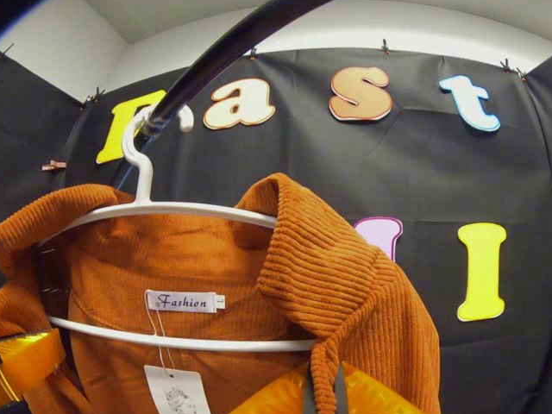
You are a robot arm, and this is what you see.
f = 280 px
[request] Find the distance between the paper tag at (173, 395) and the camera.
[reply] approx. 15.1 centimetres
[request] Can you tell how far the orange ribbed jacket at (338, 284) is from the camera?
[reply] approx. 12.6 centimetres
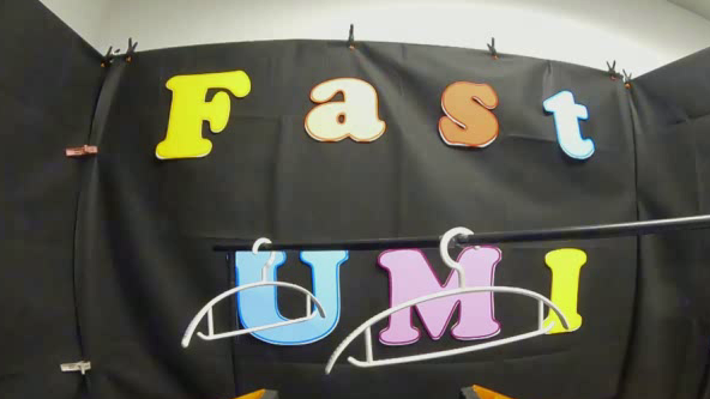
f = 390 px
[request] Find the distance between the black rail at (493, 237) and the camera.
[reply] approx. 48.7 centimetres
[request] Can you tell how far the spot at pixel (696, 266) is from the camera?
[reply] approx. 85.0 centimetres
